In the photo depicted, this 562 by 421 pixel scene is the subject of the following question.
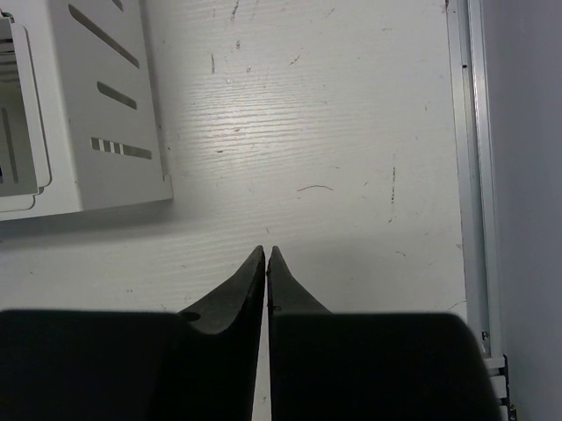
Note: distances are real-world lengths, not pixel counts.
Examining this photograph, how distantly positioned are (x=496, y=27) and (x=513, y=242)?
179mm

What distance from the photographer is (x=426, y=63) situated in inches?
10.63

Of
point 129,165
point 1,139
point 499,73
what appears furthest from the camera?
point 499,73

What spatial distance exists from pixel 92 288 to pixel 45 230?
61 millimetres

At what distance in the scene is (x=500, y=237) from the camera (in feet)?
0.983

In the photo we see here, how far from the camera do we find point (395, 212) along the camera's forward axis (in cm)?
28.1

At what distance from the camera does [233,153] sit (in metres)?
0.276

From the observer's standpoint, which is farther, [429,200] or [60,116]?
[429,200]

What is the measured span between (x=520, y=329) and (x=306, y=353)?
34.2 cm

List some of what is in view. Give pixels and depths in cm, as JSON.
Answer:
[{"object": "metal rail", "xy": [474, 175], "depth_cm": 28.9}, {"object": "white holder", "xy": [88, 105], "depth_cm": 16.5}]

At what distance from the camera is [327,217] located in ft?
0.923

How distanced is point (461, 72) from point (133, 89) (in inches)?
9.84

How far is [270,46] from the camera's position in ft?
0.878

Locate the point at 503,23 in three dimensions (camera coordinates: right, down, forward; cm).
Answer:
(17.9, -15.5, 27.4)

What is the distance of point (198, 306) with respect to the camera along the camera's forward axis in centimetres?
8.5

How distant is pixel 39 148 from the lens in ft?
0.480

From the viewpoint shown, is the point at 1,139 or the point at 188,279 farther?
the point at 188,279

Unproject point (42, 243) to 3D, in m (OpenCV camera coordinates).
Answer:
(-0.197, 0.023, 0.281)
